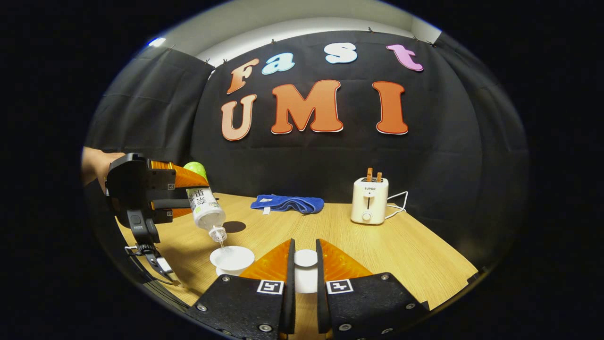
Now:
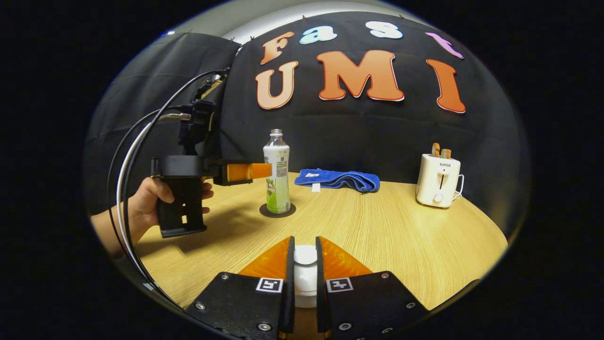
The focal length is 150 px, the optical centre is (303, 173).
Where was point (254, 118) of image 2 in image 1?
[219, 147]
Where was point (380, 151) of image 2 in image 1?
[322, 177]
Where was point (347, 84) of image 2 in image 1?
[294, 118]
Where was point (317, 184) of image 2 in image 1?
[268, 208]
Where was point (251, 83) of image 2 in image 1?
[218, 112]
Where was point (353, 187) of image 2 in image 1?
[297, 210]
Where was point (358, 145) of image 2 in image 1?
[303, 173]
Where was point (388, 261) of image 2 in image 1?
hidden
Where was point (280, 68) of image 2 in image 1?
[241, 100]
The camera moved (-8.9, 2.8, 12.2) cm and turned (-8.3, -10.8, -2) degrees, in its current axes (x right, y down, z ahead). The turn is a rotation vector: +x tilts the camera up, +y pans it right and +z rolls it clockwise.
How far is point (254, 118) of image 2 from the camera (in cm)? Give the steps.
In image 1: (219, 147)
Lens distortion: too large to triangulate
Depth by eye: about 77.9 cm
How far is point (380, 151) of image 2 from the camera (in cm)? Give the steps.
In image 1: (322, 177)
Lens distortion: too large to triangulate
Depth by eye: about 54.3 cm
